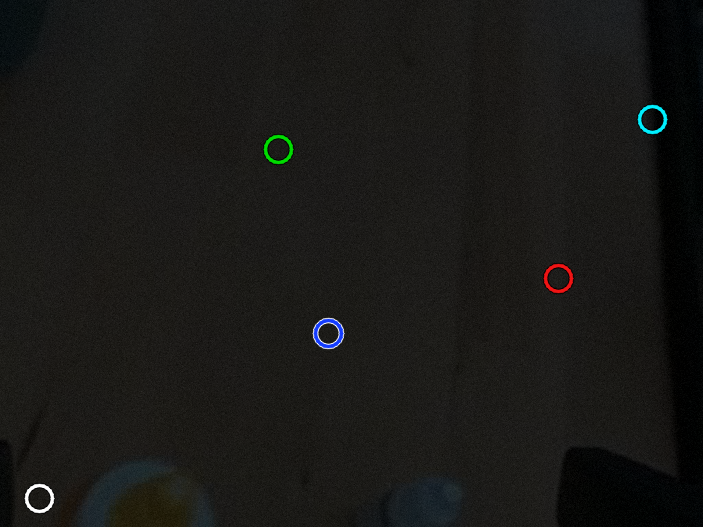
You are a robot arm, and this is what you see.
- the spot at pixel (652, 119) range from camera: 45.6 cm.
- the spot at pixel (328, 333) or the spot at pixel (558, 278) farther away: The spot at pixel (558, 278).
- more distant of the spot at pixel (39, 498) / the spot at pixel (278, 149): The spot at pixel (278, 149).
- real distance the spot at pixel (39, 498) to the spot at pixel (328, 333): 11.7 cm.
